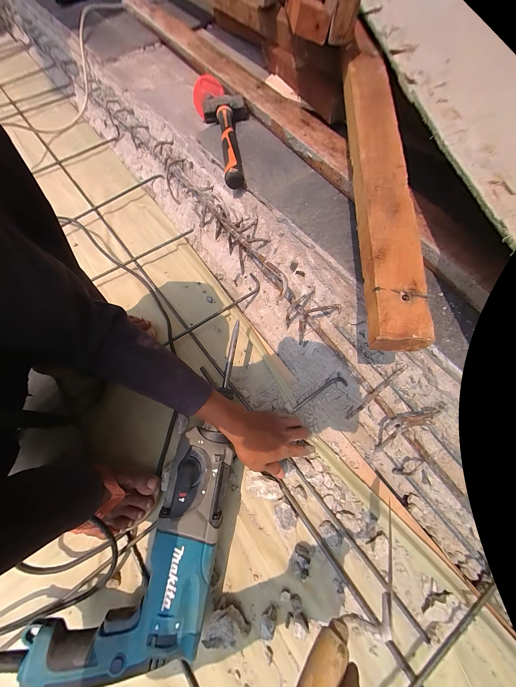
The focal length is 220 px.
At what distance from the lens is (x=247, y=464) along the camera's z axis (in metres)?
0.30

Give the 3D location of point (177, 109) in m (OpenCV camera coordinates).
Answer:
(-0.216, -0.633, 0.584)

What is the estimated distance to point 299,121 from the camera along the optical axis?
17.98 inches

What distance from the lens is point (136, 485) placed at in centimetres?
35.4

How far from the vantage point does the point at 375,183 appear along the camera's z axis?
0.905ft

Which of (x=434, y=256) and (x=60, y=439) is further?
(x=60, y=439)

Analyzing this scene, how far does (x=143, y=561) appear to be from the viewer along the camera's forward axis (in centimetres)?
33.7

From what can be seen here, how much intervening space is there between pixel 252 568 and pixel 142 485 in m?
0.21

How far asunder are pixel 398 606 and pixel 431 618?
1.53 inches

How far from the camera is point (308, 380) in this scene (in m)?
0.44

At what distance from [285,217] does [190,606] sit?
2.003ft

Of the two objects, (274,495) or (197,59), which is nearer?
(274,495)

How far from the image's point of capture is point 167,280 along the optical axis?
1.798ft

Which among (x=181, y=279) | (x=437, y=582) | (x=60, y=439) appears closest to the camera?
(x=437, y=582)

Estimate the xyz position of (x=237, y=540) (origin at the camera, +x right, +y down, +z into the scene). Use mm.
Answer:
(-33, 311, 342)

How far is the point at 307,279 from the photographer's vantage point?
1.374 feet

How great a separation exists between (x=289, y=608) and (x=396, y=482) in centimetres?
26.3

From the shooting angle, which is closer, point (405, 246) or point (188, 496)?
point (405, 246)

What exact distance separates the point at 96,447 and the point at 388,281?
0.54 m

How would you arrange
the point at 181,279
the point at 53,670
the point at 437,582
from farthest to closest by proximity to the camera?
the point at 181,279 → the point at 437,582 → the point at 53,670

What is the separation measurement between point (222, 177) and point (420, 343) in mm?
537

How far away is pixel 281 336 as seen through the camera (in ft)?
1.53

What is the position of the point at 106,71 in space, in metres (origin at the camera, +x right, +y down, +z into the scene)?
(-0.472, -0.846, 0.675)
